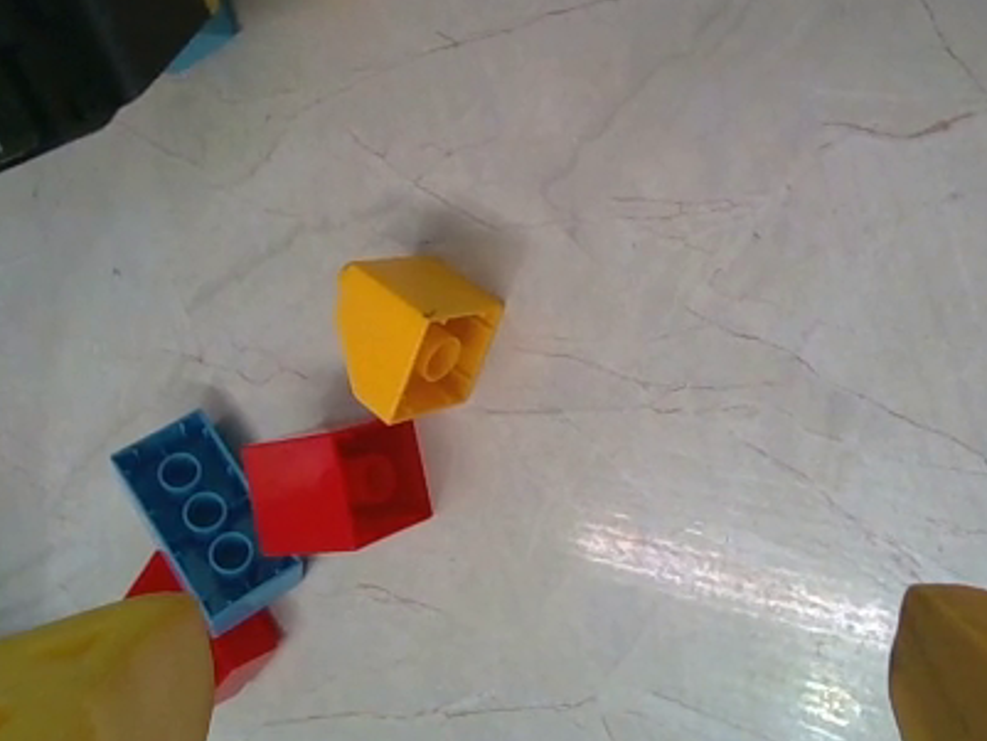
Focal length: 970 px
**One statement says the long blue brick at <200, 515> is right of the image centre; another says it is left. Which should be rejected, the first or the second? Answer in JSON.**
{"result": "the first"}

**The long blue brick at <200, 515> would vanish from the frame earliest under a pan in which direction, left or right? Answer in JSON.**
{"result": "right"}

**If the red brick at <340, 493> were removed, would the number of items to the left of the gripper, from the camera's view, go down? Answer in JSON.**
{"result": "yes"}

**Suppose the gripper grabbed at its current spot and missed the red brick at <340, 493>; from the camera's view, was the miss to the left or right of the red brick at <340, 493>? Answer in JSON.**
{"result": "right"}

